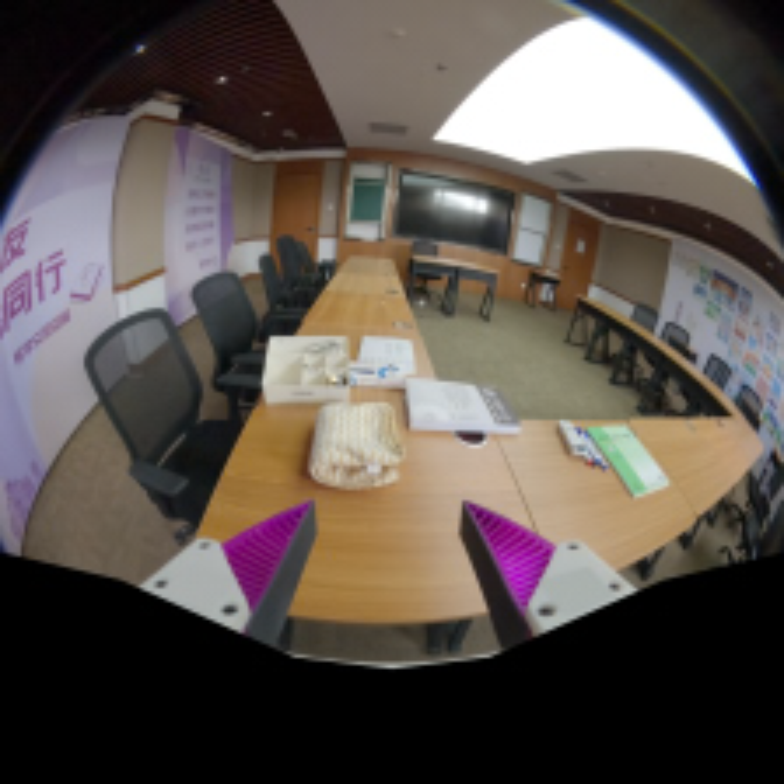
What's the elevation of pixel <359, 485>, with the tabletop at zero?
Around 0.7 in.

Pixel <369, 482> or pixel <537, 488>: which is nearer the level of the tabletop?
Pixel <537, 488>.

